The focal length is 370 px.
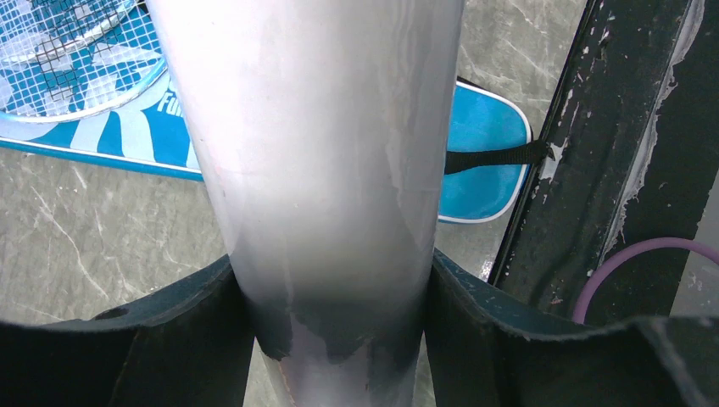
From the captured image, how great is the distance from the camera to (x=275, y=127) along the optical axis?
63mm

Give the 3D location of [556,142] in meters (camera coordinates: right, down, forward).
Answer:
(0.158, -0.051, 0.290)

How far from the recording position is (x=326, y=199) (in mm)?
70

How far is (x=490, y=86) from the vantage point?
0.981 ft

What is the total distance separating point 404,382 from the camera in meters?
0.12

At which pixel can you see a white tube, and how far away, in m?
(314,170), 0.067 m

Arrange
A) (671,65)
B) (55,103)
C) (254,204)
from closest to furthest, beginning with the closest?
(254,204)
(671,65)
(55,103)

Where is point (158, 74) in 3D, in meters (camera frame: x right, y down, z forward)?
(-0.179, -0.117, 0.324)

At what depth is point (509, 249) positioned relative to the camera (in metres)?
0.29

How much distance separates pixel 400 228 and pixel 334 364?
0.04 meters

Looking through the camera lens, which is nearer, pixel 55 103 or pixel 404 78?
pixel 404 78

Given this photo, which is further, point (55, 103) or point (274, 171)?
point (55, 103)

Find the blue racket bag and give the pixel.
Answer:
(479, 170)

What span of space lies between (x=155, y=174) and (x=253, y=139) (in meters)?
0.30

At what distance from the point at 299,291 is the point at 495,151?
226mm

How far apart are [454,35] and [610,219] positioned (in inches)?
10.95

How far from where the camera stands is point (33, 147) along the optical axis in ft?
1.09

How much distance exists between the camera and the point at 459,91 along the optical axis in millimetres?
282

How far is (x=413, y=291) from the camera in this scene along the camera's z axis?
98 millimetres
